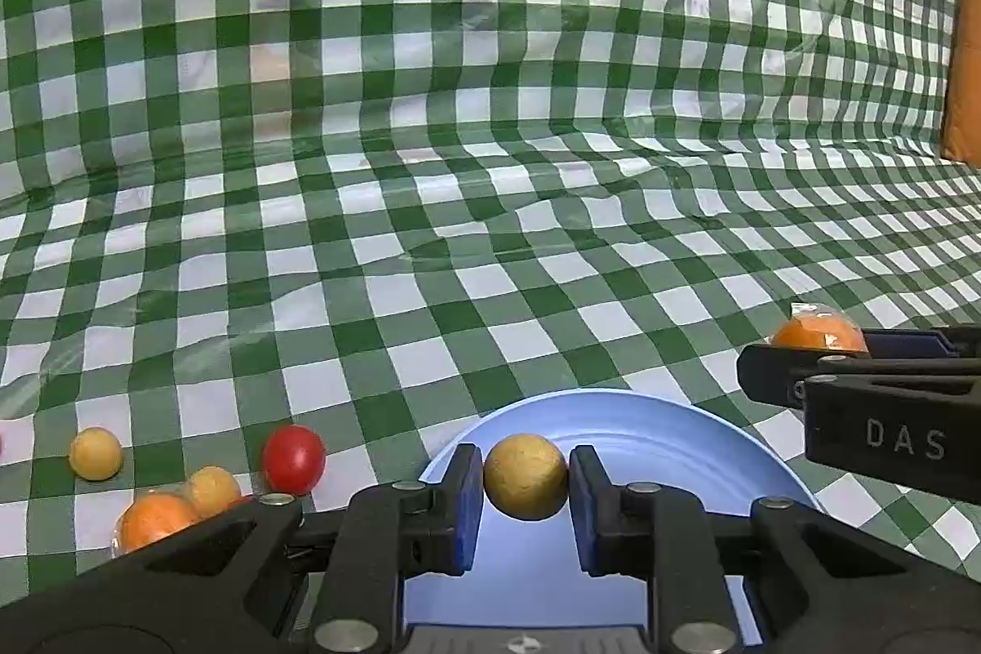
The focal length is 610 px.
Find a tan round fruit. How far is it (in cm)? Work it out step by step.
Position in the image: (525, 473)
Endpoints: (525, 433), (525, 519)
Apparent size = 519 - 433 = 86 px
Real size ≈ 2.0 cm
Distance = focal length × real size / apparent size = 610 × 2.0 / 86 = 14.2 cm
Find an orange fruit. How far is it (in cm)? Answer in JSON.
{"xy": [153, 517], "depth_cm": 20.4}
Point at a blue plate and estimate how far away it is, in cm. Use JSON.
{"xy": [525, 580], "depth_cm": 24.4}
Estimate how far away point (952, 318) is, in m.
0.476
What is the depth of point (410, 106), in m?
0.518
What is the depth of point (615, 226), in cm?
47.5
